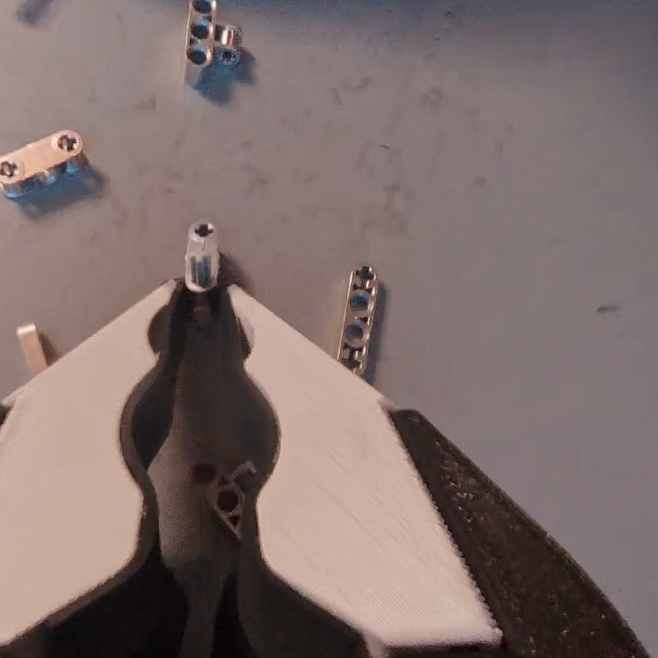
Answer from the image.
The distance from the camera to the point at 256,273 is 160 millimetres.
Measured from the camera, the point at 350,130 sits behind the point at 402,570 by 106 millimetres.
The depth of the point at 437,127 minus the depth of the point at 330,475 comes out to 104 millimetres.
